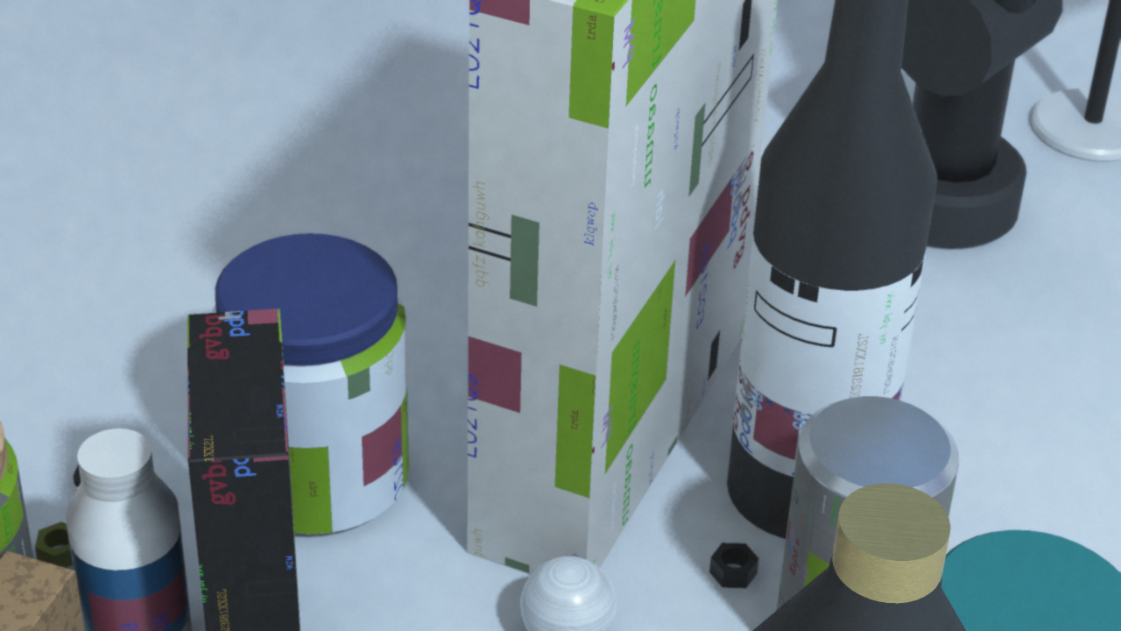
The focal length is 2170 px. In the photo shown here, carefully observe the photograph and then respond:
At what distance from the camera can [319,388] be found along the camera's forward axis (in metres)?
0.951

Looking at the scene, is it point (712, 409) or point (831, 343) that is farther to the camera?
point (712, 409)

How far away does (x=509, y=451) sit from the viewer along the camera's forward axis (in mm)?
956

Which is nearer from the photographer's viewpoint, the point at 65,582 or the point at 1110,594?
the point at 1110,594

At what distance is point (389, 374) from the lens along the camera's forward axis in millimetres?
973

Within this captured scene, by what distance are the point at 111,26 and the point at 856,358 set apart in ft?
2.020

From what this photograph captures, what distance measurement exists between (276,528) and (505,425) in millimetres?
141

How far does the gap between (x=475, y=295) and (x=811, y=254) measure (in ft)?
0.469

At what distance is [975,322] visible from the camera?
3.783 ft

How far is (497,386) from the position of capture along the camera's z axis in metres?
0.936

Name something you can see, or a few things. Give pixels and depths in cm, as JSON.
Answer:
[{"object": "ball", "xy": [568, 597], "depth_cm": 93.4}, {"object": "box", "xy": [241, 471], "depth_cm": 82.1}]

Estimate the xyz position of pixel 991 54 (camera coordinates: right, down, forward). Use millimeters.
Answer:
(222, -134, 1116)

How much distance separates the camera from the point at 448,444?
1.065 meters

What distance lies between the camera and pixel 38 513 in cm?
101.9

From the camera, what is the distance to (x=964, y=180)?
1194 mm

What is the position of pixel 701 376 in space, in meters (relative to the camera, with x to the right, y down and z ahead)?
(0.070, 0.030, 1.080)

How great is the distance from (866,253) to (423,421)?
0.268 metres
